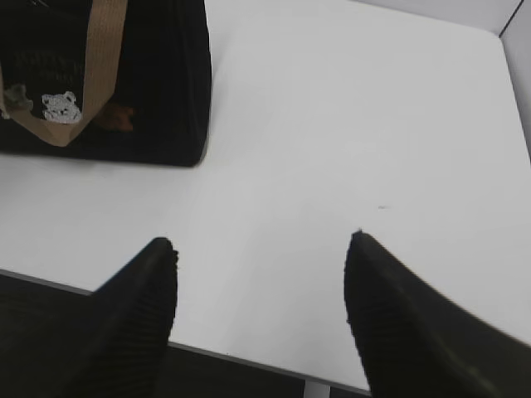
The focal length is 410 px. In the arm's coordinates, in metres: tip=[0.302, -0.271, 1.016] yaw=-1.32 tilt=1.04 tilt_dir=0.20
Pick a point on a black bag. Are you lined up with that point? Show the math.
Black bag: at (153, 120)
Going straight down, the gripper lands at: (233, 395)
Error right in the image ≈ -0.086 m
Error up in the image ≈ 0.232 m
Image right, in the arm's axes = (cos(yaw), sin(yaw)) = (cos(-1.32), sin(-1.32)) = (0.248, -0.969)
Image up, in the arm's axes = (-sin(yaw), cos(yaw)) = (0.969, 0.248)
Move = error right × image right + error up × image up = -0.086 × (0.248, -0.969) + 0.232 × (0.969, 0.248) = (0.203, 0.141) m
Target = tip + move = (0.302, -0.271) + (0.203, 0.141) = (0.505, -0.130) m
Length of the move = √(0.203² + 0.141²) = 0.247 m
Lined up (within 0.02 m)? 0.247 ≥ 0.02, so no
